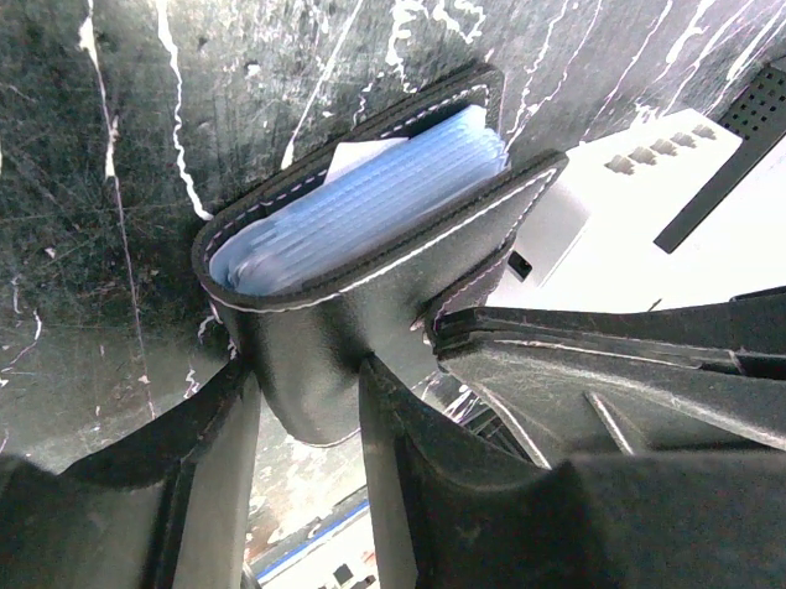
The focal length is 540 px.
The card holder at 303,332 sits 1.8in from the gripper's fingertips.
